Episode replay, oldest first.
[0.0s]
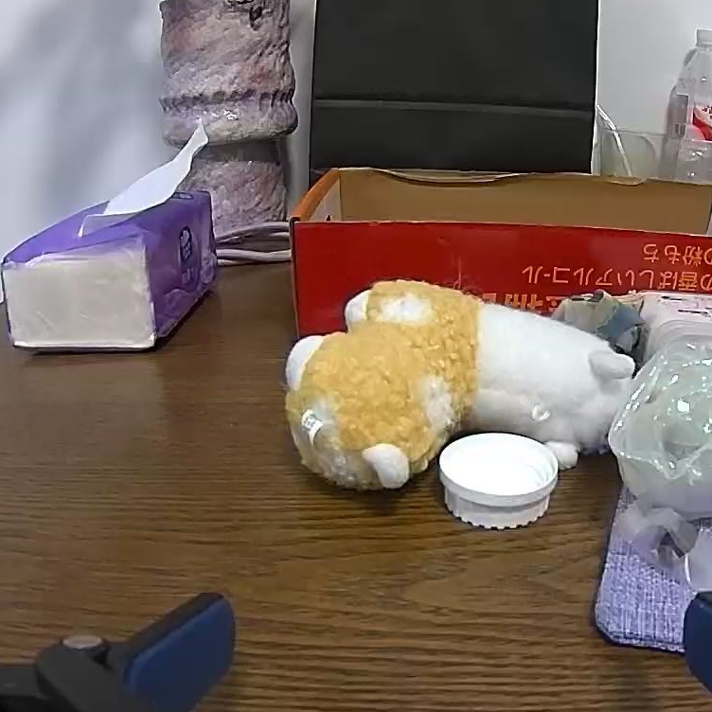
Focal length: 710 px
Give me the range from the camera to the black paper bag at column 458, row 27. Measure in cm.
56.5cm
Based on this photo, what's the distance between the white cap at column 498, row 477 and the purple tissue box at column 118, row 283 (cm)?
25.4cm
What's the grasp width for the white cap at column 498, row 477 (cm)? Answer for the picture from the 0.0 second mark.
4.1cm
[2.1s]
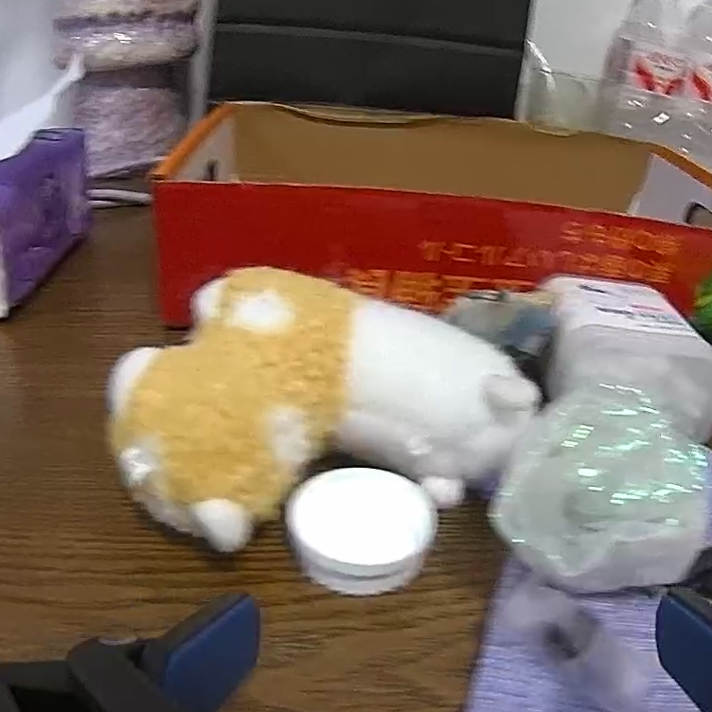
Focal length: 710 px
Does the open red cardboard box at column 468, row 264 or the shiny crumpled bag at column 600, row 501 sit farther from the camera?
The open red cardboard box
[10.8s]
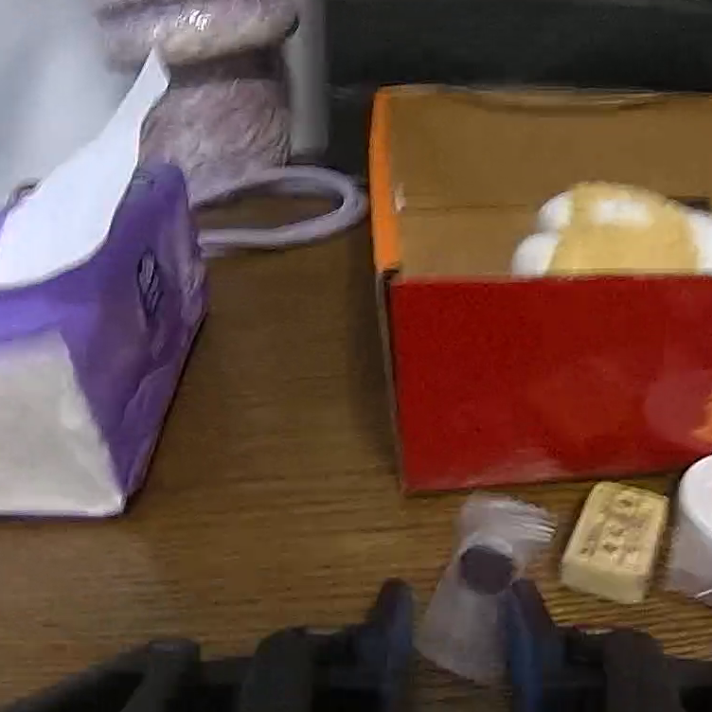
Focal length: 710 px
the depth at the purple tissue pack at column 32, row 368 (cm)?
16.7cm
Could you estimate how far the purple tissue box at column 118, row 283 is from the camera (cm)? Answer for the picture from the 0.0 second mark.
35.8cm
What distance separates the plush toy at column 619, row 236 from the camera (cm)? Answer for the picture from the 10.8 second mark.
22.8cm
